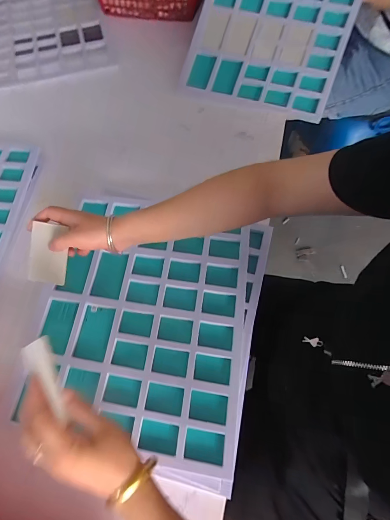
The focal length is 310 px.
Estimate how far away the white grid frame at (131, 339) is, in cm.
51.5
